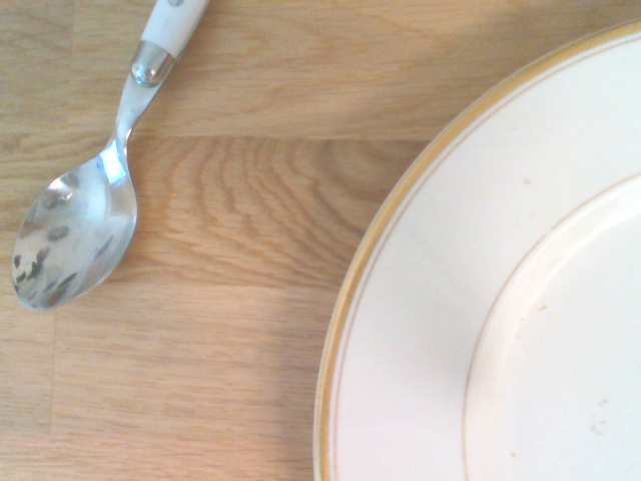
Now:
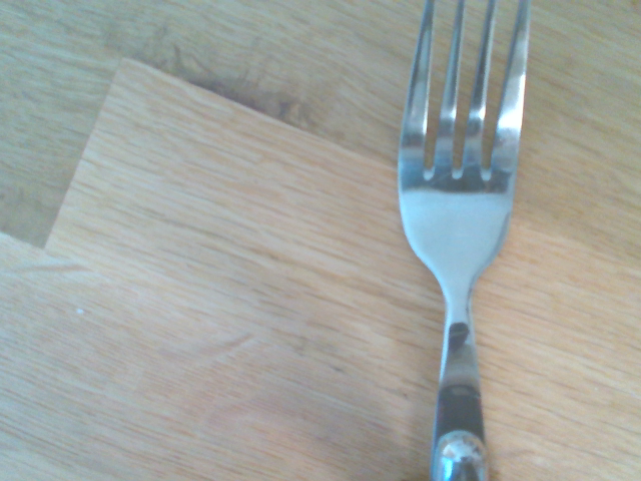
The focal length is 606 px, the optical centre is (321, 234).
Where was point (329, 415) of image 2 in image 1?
out of view
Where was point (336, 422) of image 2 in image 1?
out of view
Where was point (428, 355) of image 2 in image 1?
out of view
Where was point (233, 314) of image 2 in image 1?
out of view
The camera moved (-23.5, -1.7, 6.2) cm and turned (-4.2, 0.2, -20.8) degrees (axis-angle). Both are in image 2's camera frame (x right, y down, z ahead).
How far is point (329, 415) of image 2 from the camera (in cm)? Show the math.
Same point in image 1: out of view, so can't triangulate
Depth by eye ≈ 14.1 cm
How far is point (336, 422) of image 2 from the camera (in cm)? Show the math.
Same point in image 1: out of view, so can't triangulate
Depth by eye ≈ 14.1 cm
